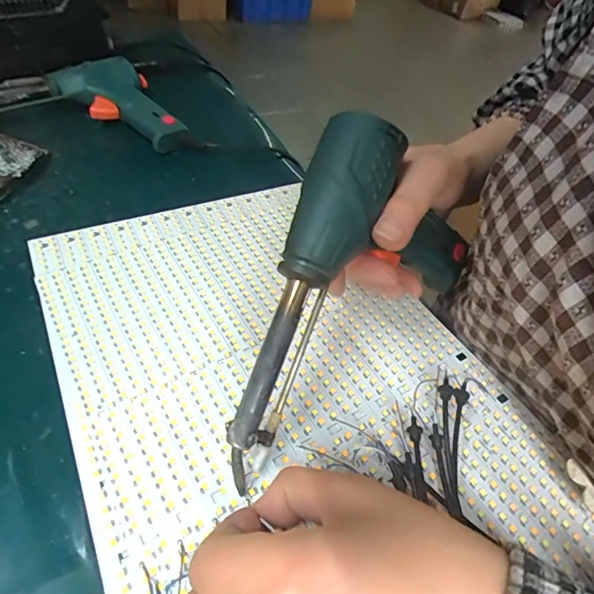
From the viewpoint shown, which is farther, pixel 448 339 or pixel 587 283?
pixel 448 339

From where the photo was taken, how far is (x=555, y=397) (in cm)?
22.4

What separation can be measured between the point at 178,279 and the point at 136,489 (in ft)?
0.474

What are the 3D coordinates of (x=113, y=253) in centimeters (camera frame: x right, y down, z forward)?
(-13.6, -3.2, 32.9)

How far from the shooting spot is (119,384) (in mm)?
260

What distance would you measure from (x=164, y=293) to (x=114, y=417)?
94 millimetres

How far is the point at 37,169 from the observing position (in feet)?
1.323

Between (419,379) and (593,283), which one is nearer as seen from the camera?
(593,283)

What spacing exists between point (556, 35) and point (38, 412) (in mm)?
428

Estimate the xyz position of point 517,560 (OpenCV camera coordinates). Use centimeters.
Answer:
(7.8, 9.3, 16.0)

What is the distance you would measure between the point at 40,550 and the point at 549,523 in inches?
10.26

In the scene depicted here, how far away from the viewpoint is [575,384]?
7.76 inches

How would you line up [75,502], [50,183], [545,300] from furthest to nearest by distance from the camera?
[50,183] > [75,502] > [545,300]

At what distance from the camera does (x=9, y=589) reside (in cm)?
21.0

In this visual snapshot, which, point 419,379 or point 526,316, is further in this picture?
point 419,379

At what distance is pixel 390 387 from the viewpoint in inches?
11.11

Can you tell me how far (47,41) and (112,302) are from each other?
421mm

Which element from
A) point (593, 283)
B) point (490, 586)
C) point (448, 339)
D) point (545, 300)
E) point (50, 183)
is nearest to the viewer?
point (490, 586)

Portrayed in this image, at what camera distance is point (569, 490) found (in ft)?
0.824

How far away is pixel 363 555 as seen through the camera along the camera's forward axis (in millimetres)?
150

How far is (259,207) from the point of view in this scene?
385 mm

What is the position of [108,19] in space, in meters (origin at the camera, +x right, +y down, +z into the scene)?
(-0.225, -0.331, 0.530)

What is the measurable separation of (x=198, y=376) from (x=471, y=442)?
16.6cm
